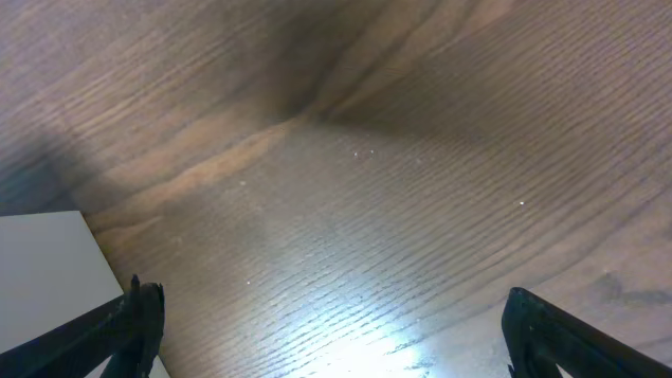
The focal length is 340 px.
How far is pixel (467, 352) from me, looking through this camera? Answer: The camera sees pixel (467, 352) at a depth of 23.0cm.
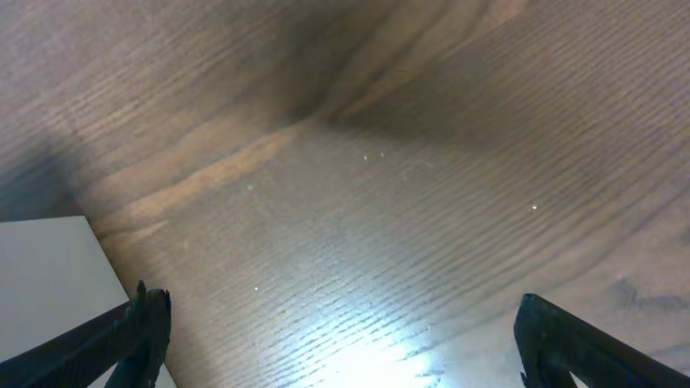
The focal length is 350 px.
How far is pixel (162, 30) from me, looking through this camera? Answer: The camera sees pixel (162, 30) at a depth of 24.4cm.
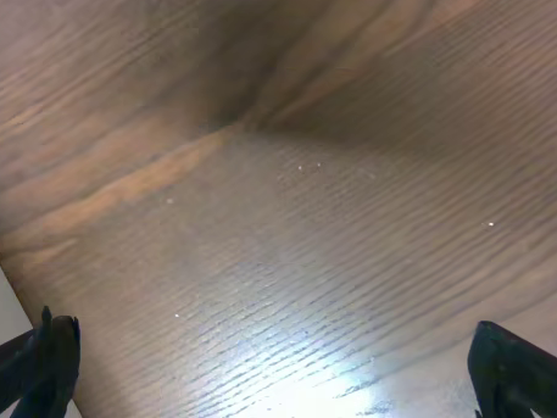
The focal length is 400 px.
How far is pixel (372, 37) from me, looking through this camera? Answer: The camera sees pixel (372, 37) at a depth of 23.1cm.
